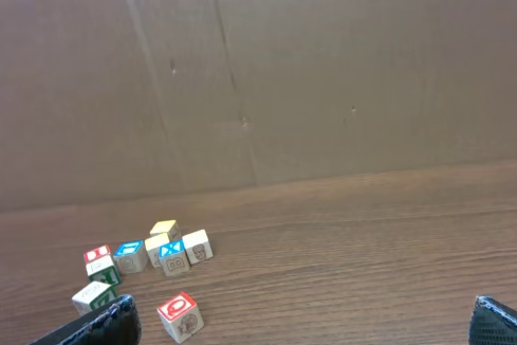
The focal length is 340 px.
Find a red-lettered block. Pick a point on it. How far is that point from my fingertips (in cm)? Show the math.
Where the fingertips would meet: at (301, 314), depth ≈ 9.5 cm
Red-lettered block: at (180, 312), depth ≈ 33.2 cm
Ahead = object depth - fingertip depth = 33.2 - 9.5 = 23.7 cm
Right of the fingertips ≈ -11.8 cm
Down from the fingertips ≈ 8.6 cm
Distance = sqrt(ahead^2 + right^2 + down^2) = sqrt(23.7^2 + (-11.8)^2 + 8.6^2) = 27.8 cm
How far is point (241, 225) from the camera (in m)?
0.526
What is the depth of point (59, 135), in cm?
65.2
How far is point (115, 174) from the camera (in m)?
0.676
